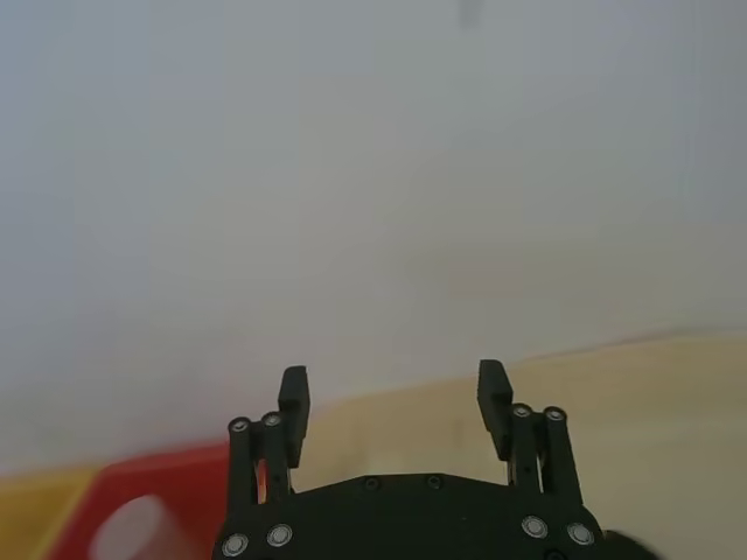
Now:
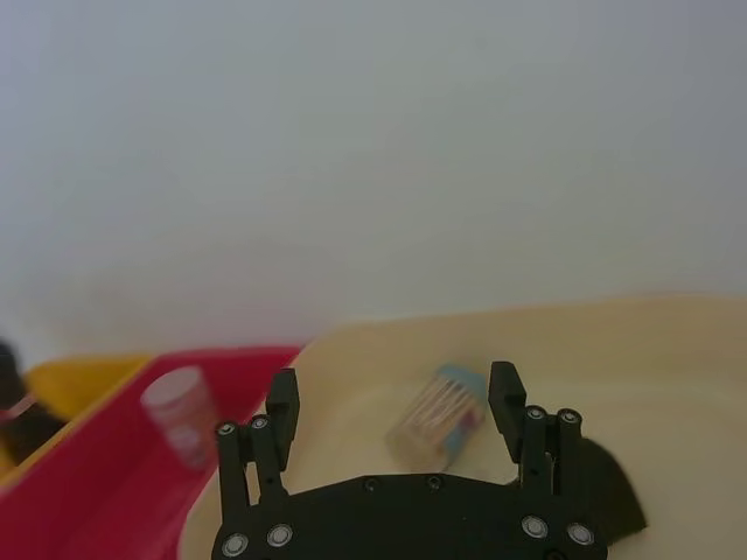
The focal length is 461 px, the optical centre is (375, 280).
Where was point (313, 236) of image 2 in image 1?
[262, 321]
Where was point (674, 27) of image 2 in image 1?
[693, 60]
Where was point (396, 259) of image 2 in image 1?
[367, 335]
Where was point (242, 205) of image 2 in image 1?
[164, 299]
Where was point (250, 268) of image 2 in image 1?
[190, 362]
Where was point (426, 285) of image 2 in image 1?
[406, 356]
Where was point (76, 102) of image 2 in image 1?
out of view
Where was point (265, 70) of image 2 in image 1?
[161, 142]
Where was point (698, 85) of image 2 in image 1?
[720, 126]
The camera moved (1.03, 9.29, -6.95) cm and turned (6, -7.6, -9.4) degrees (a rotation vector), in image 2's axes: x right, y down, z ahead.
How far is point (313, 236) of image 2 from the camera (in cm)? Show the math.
Match in image 1: (262, 321)
Lens distortion: small
With the camera's turn undone = (262, 321) rotated by (-6, 7.6, 9.4) degrees = (315, 355)
Shift in y = 355 - 236 = 119 px
Pixels from centre = 355 - 280 = 75 px
Depth = (focal length * move down - pixels from centre * move ahead) / shift = (461 * 9.29 - 75 * (-6.95)) / 119 = (4282.69 - (-521.25)) / 119 = 4803.94 / 119 = 40.4 cm
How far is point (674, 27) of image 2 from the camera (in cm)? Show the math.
Match in image 1: (693, 60)
Lens distortion: small
With the camera's turn undone = (693, 60) rotated by (-6, 7.6, 9.4) degrees = (809, 158)
Shift in x = 809 - 674 = 135 px
Pixels from centre = 809 - 375 = 434 px
Depth = (focal length * move right - pixels from centre * move ahead) / shift = (461 * 1.03 - 434 * (-6.95)) / 135 = (474.83 - (-3016.3)) / 135 = 3491.13 / 135 = 25.9 cm
